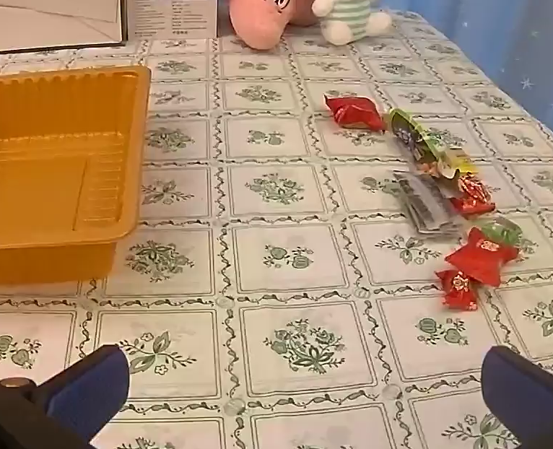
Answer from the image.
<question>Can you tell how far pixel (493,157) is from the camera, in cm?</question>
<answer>55.8 cm</answer>
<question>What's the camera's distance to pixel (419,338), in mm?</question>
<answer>365 mm</answer>
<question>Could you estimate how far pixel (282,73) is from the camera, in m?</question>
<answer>0.667 m</answer>
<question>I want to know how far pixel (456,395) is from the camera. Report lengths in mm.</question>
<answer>329 mm</answer>
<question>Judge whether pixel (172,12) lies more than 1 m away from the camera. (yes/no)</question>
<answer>no</answer>
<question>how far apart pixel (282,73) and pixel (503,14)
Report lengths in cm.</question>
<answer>59.0 cm</answer>
